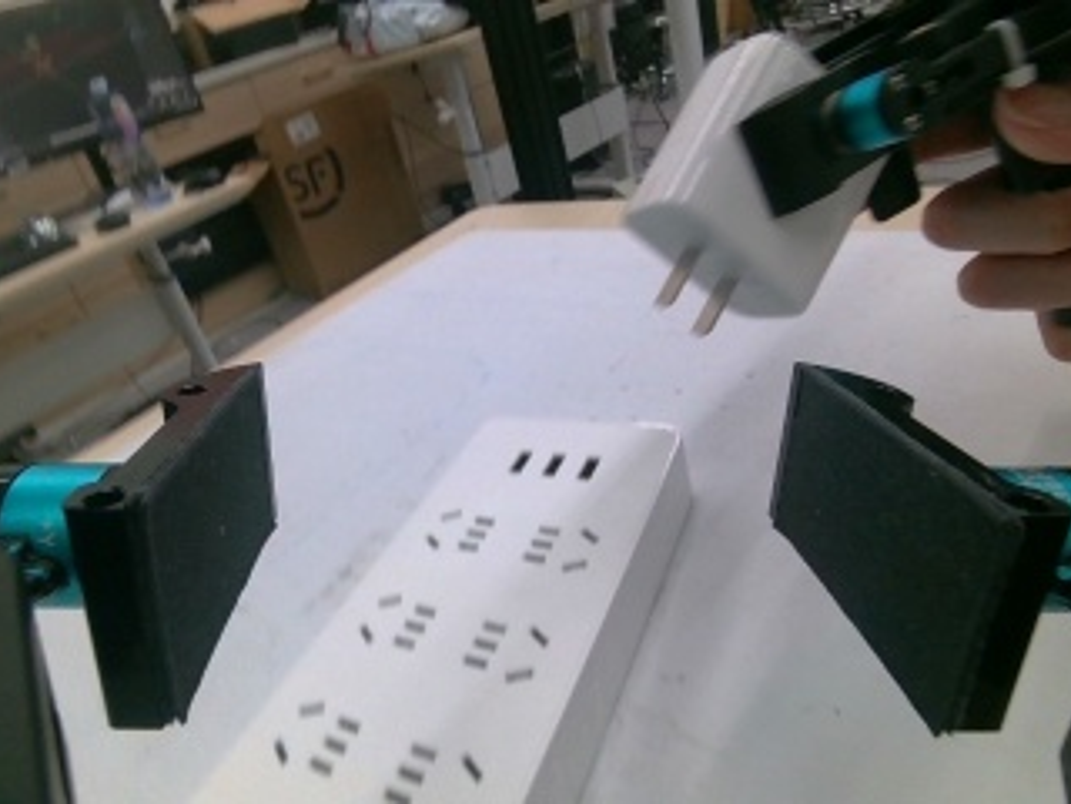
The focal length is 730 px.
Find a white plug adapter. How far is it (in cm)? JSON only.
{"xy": [751, 256], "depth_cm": 16.3}
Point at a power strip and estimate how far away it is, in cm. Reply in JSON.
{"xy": [446, 695], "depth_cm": 19.8}
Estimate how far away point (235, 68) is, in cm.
259.0
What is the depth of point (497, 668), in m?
0.201
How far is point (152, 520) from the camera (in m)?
0.069
